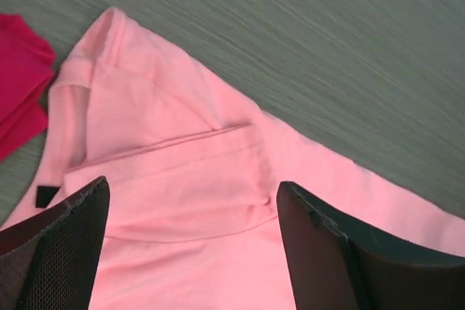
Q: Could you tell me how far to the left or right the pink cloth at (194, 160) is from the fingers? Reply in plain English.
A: 0.4 cm left, roughly.
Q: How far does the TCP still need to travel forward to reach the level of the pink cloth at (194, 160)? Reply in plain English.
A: 10.8 cm in the pointing direction.
